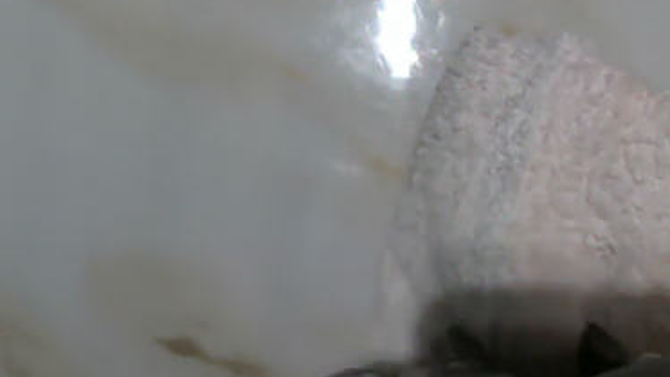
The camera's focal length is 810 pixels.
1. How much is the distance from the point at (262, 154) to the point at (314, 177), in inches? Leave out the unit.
0.8
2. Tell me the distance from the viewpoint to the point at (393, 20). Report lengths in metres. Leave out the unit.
0.279
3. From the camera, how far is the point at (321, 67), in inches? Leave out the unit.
11.1
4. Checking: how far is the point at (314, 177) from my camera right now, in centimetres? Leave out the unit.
28.3
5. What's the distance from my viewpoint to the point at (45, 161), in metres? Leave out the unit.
0.291
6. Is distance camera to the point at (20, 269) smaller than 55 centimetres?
yep
